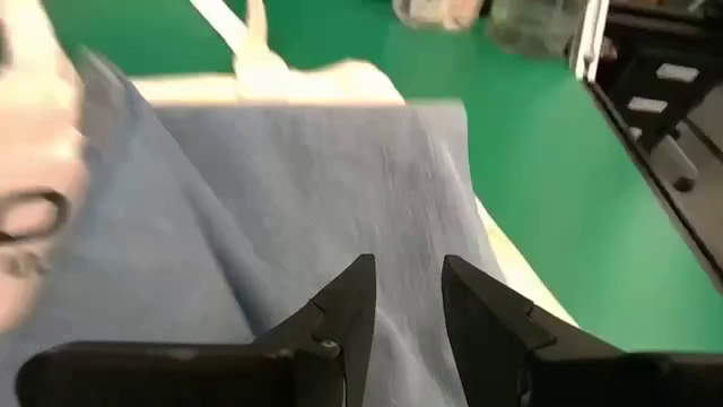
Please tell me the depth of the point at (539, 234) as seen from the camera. 20.2 cm
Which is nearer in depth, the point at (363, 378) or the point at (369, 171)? The point at (363, 378)
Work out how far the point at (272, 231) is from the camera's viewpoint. 17.3 cm
